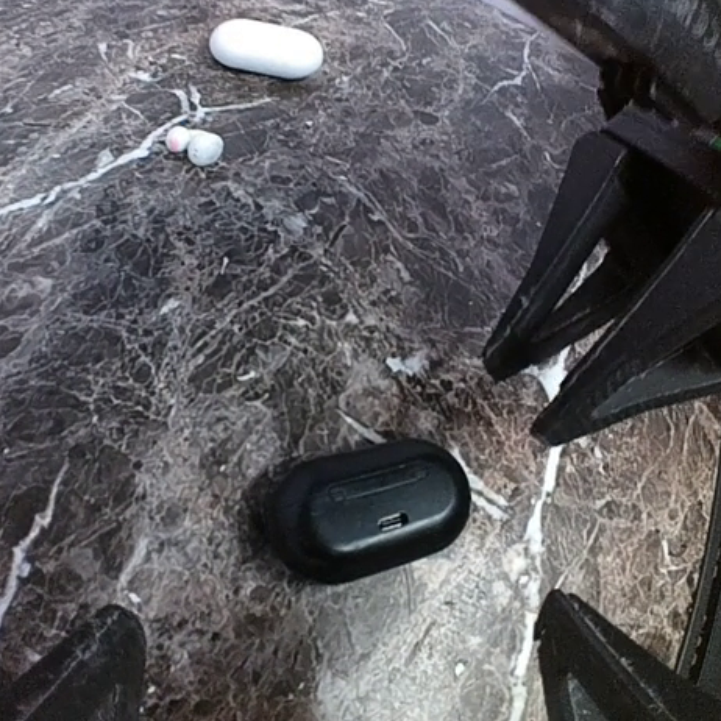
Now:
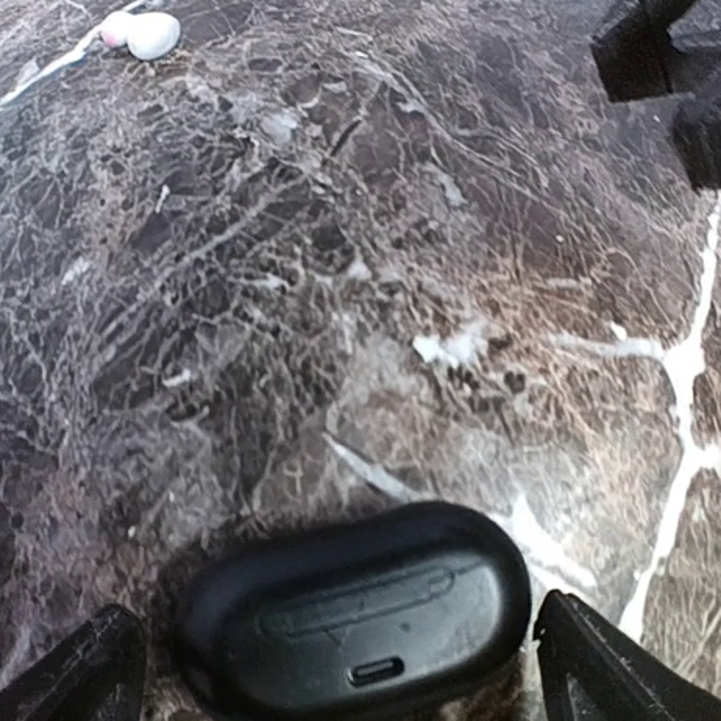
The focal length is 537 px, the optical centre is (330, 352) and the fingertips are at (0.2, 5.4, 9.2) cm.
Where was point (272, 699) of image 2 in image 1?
[337, 539]
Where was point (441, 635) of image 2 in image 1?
[425, 503]
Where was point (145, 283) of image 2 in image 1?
[220, 317]
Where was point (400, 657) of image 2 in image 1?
[405, 513]
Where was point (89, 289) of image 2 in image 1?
[181, 318]
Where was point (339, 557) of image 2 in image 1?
[366, 461]
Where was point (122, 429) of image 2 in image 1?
[212, 405]
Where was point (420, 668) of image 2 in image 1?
[416, 522]
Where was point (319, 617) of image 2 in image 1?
[360, 490]
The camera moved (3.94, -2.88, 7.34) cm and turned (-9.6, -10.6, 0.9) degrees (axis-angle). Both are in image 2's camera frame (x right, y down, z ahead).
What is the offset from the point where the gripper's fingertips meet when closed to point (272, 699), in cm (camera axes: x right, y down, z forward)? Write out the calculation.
In image 1: (337, 539)
Lens distortion: too large to triangulate
Depth by eye ≈ 7.4 cm
Right of the camera ≈ -0.9 cm
Down from the camera ≈ 5.7 cm
Offset = (right, down, depth) - fingertips = (-0.9, 5.7, 7.4) - (0.2, 5.4, 9.2) = (-1.1, 0.3, -1.8) cm
Between the fingers? yes
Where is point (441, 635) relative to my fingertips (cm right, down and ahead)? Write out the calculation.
In image 1: (425, 503)
Lens distortion: too large to triangulate
Depth by eye ≈ 8.0 cm
Right of the camera ≈ 1.9 cm
Down from the camera ≈ 4.7 cm
Offset = (right, down, depth) - fingertips = (1.9, 4.7, 8.0) - (0.2, 5.4, 9.2) = (1.7, -0.7, -1.2) cm
Between the fingers? maybe
